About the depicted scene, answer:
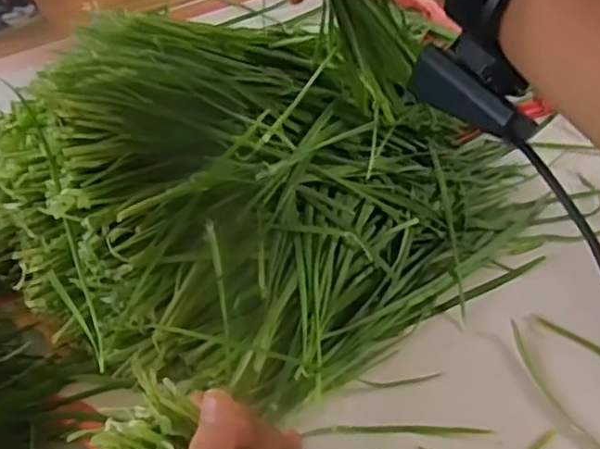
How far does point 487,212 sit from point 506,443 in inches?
7.24

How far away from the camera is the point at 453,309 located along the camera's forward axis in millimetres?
444

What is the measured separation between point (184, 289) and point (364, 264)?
4.86 inches

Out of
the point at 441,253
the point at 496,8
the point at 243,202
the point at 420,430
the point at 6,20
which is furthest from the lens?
the point at 6,20

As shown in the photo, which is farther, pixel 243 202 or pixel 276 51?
pixel 276 51

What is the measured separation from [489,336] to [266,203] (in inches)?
6.65

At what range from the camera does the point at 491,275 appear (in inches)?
18.47

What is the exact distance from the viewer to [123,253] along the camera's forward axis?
0.395 metres

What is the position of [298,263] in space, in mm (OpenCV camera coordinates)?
(-1, 25, 420)

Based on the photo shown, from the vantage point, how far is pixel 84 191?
0.399 metres

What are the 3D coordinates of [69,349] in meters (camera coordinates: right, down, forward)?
(-0.153, 0.083, 0.425)

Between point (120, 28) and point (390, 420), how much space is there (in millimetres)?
345

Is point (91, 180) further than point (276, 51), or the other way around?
point (276, 51)

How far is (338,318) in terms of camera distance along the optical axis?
16.81 inches

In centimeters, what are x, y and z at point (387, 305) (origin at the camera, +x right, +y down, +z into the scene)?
(5.7, 5.4, 43.7)

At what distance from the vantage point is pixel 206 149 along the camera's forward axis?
0.451 m

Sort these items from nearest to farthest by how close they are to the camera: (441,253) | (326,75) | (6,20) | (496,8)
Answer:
1. (496,8)
2. (441,253)
3. (326,75)
4. (6,20)

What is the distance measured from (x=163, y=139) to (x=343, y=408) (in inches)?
8.36

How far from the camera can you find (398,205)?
18.47 inches

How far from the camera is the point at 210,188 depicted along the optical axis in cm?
42.0

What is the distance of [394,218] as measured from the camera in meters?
0.466

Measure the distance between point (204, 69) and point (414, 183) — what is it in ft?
0.574
